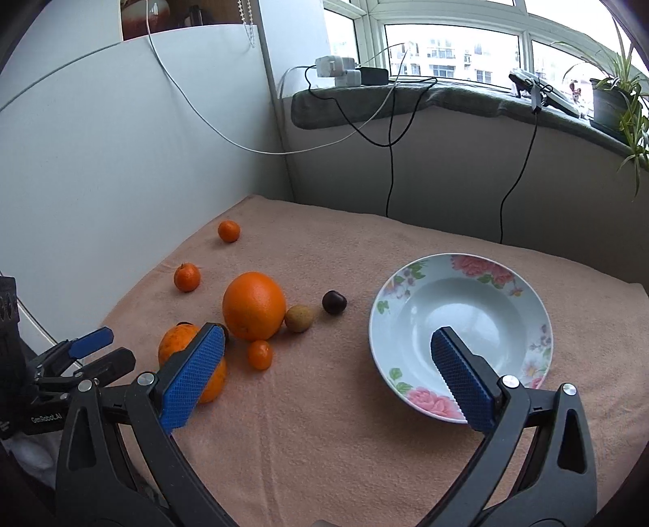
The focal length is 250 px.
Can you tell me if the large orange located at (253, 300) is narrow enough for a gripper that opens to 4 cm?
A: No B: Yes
A

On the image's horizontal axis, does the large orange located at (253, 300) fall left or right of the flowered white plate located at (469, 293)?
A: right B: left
B

